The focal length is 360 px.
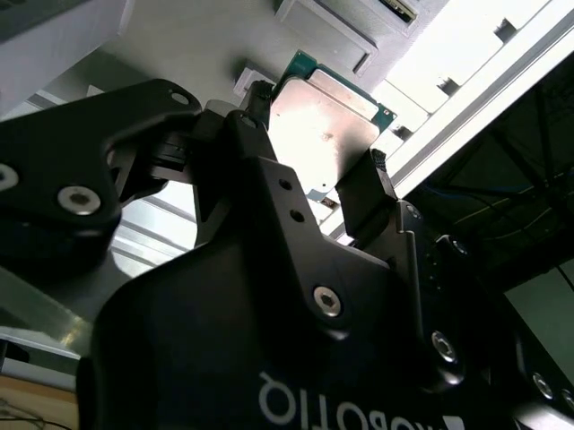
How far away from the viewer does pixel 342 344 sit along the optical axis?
72mm

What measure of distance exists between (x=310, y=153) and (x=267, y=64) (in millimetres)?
90

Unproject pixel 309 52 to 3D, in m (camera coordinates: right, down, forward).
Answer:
(0.014, -0.094, 0.206)

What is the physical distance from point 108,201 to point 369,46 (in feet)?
0.580

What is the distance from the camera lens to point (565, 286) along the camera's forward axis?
1.064 meters

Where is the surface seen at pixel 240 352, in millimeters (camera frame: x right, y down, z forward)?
(-8, 24, 62)

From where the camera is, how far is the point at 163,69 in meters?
0.215

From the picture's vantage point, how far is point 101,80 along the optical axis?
0.219m

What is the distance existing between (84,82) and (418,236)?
0.719 ft

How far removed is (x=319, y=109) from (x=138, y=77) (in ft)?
0.444

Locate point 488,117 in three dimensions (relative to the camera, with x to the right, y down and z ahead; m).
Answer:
(0.137, -0.065, 0.237)

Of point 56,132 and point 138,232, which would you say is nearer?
point 56,132

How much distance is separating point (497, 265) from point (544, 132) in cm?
73.1

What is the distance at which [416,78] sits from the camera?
224mm

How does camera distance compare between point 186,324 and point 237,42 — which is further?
point 237,42

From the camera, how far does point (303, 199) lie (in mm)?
93

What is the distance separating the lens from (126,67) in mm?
214

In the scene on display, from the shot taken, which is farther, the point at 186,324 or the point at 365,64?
the point at 365,64

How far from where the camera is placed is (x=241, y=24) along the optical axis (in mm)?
197

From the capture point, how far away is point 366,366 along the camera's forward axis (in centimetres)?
7.2

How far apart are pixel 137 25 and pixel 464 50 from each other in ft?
0.627

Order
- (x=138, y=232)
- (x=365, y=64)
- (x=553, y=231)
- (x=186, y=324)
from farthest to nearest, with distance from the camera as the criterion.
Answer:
1. (x=553, y=231)
2. (x=138, y=232)
3. (x=365, y=64)
4. (x=186, y=324)

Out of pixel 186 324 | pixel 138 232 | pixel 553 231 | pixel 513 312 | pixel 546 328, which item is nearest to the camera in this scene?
pixel 186 324
